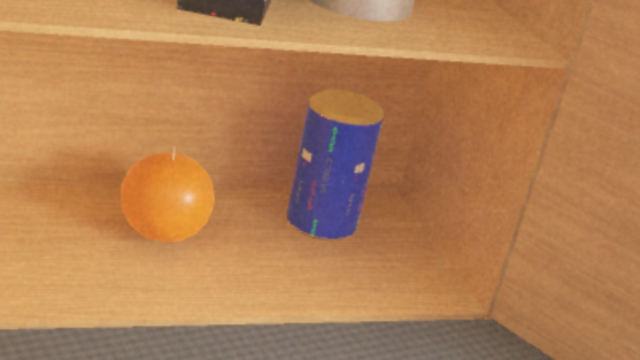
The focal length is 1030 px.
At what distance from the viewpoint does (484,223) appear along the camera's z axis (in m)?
0.879

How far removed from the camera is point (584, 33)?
2.491 feet

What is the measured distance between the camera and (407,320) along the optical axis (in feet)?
2.776

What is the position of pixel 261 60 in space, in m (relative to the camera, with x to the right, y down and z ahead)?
(-0.052, -0.106, 0.926)

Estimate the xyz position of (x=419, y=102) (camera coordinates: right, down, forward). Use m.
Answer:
(0.096, -0.074, 0.997)

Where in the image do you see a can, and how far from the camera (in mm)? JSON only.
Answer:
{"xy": [334, 163], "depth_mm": 889}

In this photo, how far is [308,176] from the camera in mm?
903

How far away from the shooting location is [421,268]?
0.916 metres

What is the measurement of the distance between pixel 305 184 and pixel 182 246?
0.121m

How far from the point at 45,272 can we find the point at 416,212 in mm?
371

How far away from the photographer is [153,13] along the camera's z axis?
2.280 ft

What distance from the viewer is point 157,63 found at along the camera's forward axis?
89.8 centimetres

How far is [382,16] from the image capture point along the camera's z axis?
0.772m
